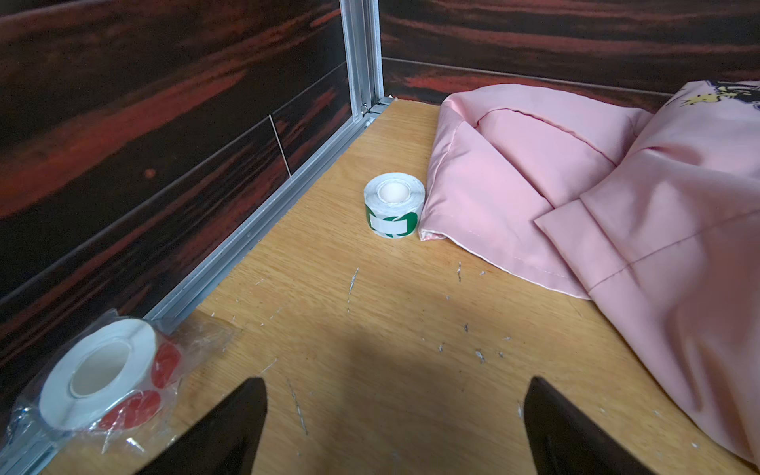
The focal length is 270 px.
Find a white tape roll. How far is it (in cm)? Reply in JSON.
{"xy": [394, 192], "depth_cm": 23.6}
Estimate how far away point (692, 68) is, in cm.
28.2
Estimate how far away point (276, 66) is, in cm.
29.8
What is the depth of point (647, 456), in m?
0.14
